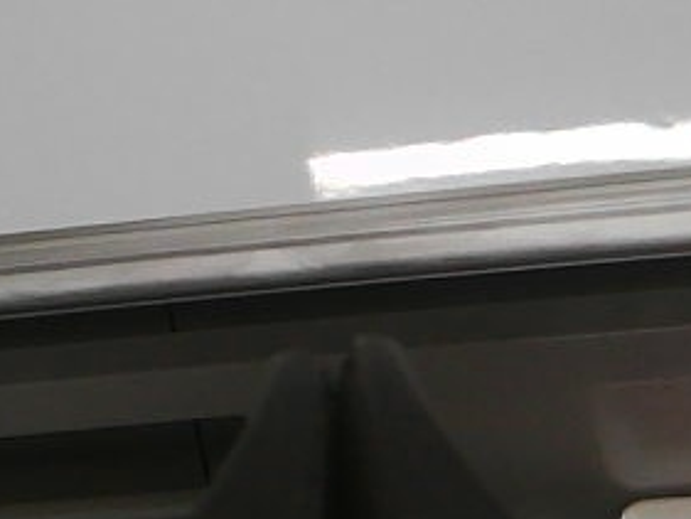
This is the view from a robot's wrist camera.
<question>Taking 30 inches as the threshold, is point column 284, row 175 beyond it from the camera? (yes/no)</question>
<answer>no</answer>
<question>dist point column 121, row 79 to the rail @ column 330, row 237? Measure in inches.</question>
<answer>2.7</answer>
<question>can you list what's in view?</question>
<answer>there's a shiny light grey surface with a bright reflection, a metallic strip along its edge, a dark area below it, and two dark gripper fingers.</answer>
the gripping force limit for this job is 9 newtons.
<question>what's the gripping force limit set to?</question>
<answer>it's set to 9 newtons.</answer>
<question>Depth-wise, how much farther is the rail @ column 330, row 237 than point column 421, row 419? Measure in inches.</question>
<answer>8.1</answer>
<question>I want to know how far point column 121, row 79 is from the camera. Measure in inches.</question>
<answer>12.3</answer>
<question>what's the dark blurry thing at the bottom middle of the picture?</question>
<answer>it looks like the tips of the gripper's two dark fingers.</answer>
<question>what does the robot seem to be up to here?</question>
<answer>hard to tell, maybe approaching a shiny panel's edge</answer>
